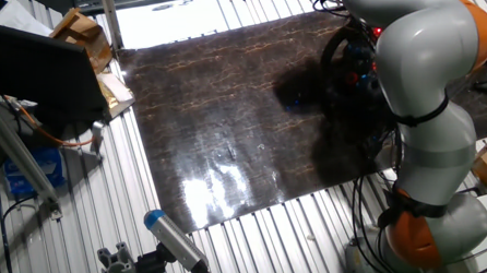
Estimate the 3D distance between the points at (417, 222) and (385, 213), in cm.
7.5
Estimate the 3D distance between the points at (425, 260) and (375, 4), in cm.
50.3
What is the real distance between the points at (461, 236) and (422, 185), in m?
0.135
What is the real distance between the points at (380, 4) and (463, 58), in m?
0.197
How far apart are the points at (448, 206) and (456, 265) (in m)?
0.131
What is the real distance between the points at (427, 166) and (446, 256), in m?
0.187
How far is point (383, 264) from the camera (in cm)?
115.9
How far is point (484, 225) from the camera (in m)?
0.991
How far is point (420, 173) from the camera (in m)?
0.930
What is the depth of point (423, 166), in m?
0.924
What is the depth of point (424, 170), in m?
0.925
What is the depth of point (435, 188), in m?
0.922
